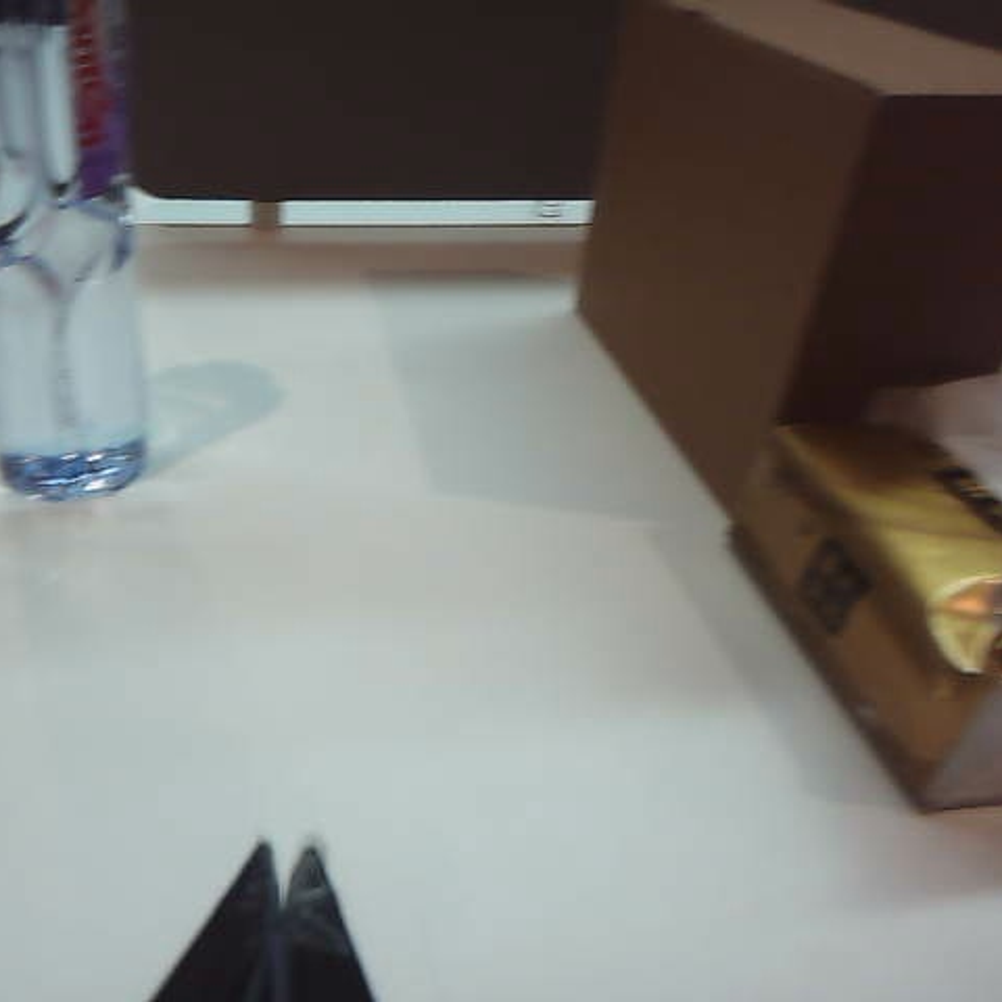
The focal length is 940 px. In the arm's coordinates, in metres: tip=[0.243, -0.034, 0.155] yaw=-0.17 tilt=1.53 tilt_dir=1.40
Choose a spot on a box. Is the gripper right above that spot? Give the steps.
Box: pixel (875, 543)
Going straight down, the gripper lands: below the picture
Error right in the picture ~ 0.170 m
Error up in the picture ~ 0.197 m
Picture right, in the arm's axes = (cos(yaw), sin(yaw)) = (cos(-0.17), sin(-0.17)) = (0.986, -0.169)
Picture up, in the arm's axes = (-sin(yaw), cos(yaw)) = (0.169, 0.986)
Move = error right * picture right + error up * picture up = 0.170 * (0.986, -0.169) + 0.197 * (0.169, 0.986) = (0.201, 0.166) m
Goal = tip + move = (0.243, -0.034) + (0.201, 0.166) = (0.444, 0.132) m
Distance to move = sqrt(0.201**2 + 0.166**2) = 0.261 m
Lined up (within 0.02 m)? 0.261 >= 0.02, so no
